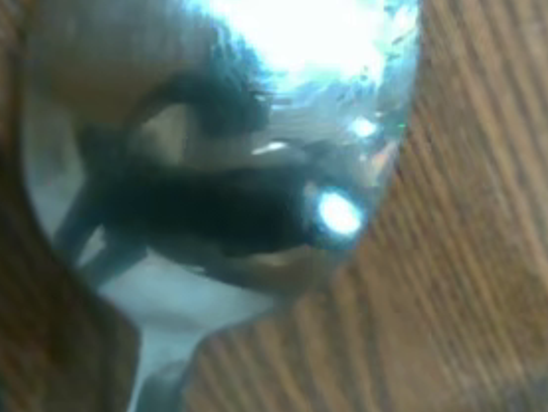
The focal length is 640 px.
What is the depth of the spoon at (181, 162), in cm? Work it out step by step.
Real size ≈ 4.6 cm
Opposite edges: (24, 162), (390, 162)
Size in pixels = 390 - 24 = 366 px
Distance = focal length × real size / size in pixels = 640 × 4.6 / 366 = 8.0 cm
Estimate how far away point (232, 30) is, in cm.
7.4
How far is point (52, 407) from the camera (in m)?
0.10
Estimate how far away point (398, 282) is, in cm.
9.5
